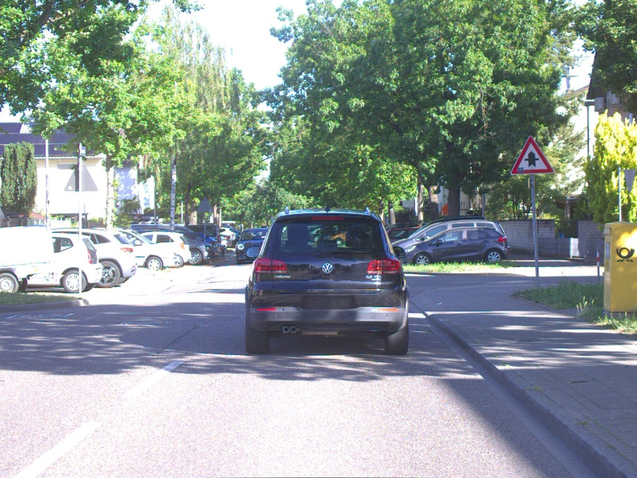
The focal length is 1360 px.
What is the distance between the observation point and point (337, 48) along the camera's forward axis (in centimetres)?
5414

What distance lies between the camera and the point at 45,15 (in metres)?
26.9

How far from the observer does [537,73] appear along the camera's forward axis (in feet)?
188

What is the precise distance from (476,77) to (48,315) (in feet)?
104

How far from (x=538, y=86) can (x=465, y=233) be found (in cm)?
710

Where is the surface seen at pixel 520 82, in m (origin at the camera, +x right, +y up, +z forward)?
(7.72, 5.96, 52.16)

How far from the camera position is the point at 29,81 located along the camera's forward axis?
27925 millimetres

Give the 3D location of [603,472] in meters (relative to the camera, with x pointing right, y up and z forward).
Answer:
(1.72, -1.40, 8.23)

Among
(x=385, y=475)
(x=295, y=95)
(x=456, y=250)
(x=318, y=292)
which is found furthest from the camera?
(x=295, y=95)

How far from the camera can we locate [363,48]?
54.3 meters

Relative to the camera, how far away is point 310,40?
2320 inches

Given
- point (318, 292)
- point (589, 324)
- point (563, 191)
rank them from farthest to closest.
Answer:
point (563, 191)
point (589, 324)
point (318, 292)

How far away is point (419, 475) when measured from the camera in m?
8.08

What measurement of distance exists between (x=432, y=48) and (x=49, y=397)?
44605mm

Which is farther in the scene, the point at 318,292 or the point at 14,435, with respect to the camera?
the point at 318,292

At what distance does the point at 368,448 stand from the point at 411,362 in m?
5.52

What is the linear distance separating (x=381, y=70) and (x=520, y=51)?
5520 mm

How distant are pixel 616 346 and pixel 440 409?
4.69 meters

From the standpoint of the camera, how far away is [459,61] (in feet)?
191

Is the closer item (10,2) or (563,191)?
(10,2)

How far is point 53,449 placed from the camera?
884 centimetres

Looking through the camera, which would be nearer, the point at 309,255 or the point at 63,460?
the point at 63,460

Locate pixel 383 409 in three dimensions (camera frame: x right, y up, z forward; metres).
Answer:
(0.52, -1.34, 10.83)
